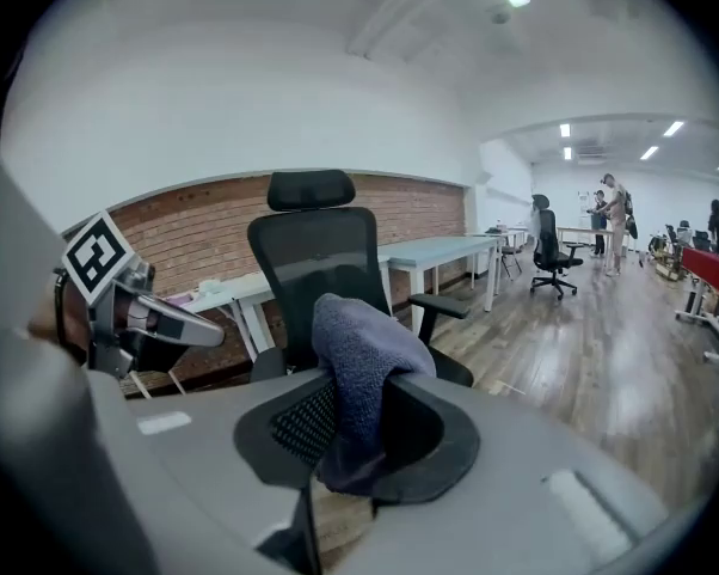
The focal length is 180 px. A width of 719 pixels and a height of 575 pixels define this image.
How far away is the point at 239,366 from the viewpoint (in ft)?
4.00

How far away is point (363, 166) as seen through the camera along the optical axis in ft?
4.28

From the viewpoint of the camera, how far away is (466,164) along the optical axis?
1.96 meters

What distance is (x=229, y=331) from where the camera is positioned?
1.16m

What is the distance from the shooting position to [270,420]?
0.05m

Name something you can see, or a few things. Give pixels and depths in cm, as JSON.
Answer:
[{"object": "cloth", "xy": [360, 335], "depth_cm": 9.7}]

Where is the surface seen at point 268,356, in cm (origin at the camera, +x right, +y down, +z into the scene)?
(-24.0, 18.3, 43.3)

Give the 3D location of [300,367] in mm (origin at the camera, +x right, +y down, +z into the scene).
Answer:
(-227, 309, 650)

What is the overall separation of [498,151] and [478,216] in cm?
187.6

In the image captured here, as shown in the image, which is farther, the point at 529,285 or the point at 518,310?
the point at 529,285

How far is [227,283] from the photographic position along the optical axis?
0.95 m

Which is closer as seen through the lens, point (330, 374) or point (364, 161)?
point (330, 374)

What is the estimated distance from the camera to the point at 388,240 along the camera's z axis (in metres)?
1.72

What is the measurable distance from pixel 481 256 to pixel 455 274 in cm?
57.7

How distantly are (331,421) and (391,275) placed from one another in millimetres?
1768

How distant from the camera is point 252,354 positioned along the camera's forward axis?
842 millimetres

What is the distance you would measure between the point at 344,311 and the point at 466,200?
9.722ft
